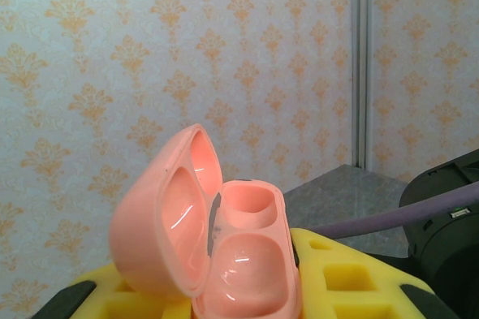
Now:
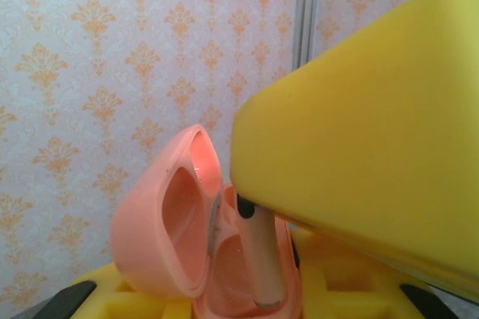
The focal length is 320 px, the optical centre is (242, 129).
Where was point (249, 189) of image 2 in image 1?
moved
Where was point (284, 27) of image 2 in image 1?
[340, 6]
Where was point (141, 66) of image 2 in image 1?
[210, 51]
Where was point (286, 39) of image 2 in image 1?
[344, 18]
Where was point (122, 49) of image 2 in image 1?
[193, 37]
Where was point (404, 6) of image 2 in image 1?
moved
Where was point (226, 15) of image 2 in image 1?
out of view
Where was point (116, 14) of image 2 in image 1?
[186, 5]
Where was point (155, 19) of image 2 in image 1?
[219, 8]
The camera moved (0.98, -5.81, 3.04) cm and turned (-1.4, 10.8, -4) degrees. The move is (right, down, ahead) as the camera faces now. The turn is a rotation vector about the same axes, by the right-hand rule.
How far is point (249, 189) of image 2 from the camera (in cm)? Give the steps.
Match in image 1: it moved, so can't triangulate
Depth by eye ≈ 5.0 cm
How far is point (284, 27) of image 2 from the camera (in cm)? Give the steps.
Match in image 1: (340, 6)
Lens distortion: small
With the camera's turn undone = (340, 6) rotated by (1.4, -10.8, 4) degrees = (286, 7)
Shift in y = 7 - 27 = -20 px
Pixels from centre = 7 - 129 = -122 px
Depth = (focal length * move down - pixels from centre * move ahead) / shift = (320 * (-5.81) - (-122) * 3.04) / (-20) = (-1859.2 - (-370.88)) / (-20) = -1488.32 / (-20) = 74.4 cm
